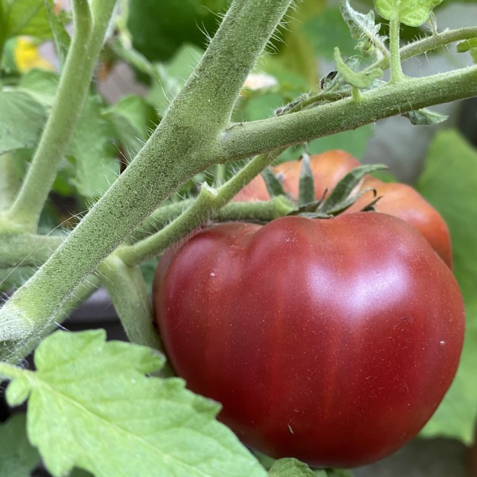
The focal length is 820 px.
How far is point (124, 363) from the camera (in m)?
0.197
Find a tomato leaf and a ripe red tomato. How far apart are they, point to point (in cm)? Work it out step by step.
Tomato leaf: at (140, 432), depth ≈ 19.2 cm
Ripe red tomato: at (314, 332), depth ≈ 24.5 cm
Offset in the image plane ≈ 4.7 cm
Depth offset = 24.5 − 19.2 = 5.3 cm
Straight-line distance = √(offset in the image plane² + depth offset²) = √(4.7² + 5.3²) = 7.1 cm
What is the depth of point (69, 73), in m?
0.271
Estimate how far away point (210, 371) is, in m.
0.257
